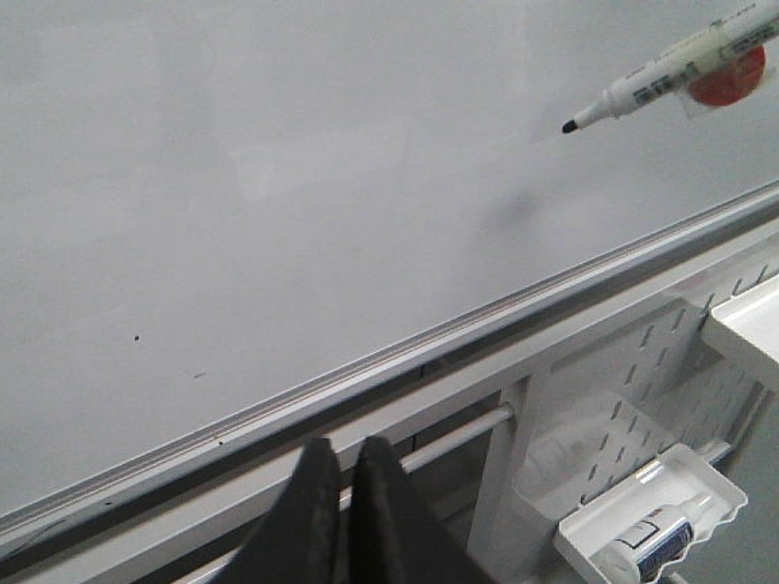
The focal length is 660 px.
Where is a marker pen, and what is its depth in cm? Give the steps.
Position in the image: (700, 54)
Opposite edges: (662, 52), (681, 87)
Size in the image = √((681 - 662)² + (87 - 52)²) = 40 px
Physical size ≈ 1.5 cm
Depth = focal length · physical size / size in the image = 660 · 1.5 / 40 = 24.8 cm
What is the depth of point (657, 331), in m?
0.527
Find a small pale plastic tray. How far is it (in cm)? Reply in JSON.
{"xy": [678, 472], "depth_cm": 71.1}
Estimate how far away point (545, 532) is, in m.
0.639
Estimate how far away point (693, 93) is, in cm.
26.4
